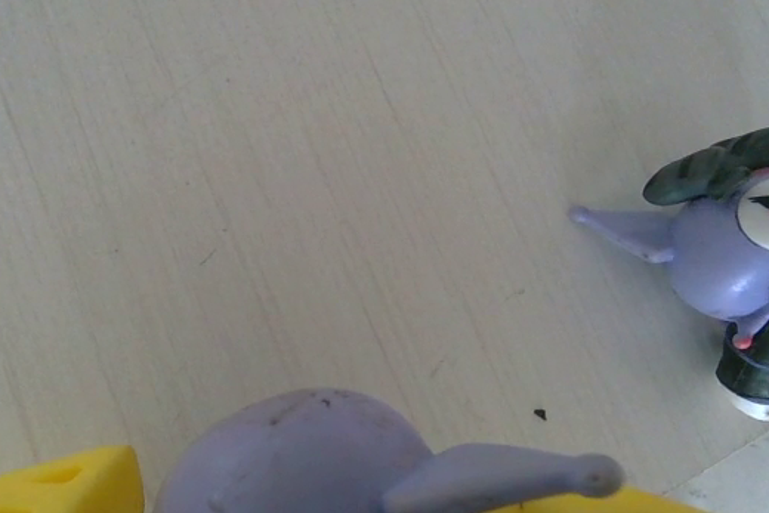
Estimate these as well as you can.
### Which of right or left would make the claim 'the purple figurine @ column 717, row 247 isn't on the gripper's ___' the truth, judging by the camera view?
Left

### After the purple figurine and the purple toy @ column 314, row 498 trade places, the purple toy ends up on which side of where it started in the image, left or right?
Right

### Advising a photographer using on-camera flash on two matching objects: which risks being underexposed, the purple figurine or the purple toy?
The purple figurine

